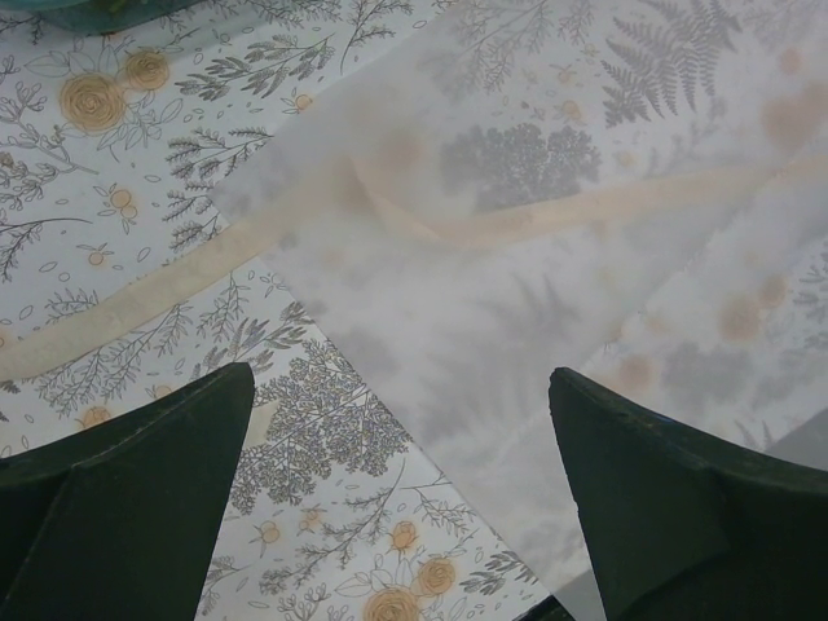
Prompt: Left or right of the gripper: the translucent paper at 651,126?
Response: Right

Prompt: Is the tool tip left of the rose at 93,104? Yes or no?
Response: No

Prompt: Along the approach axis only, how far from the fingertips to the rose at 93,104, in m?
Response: 0.234 m

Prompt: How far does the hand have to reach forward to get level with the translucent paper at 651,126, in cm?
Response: 29.4 cm

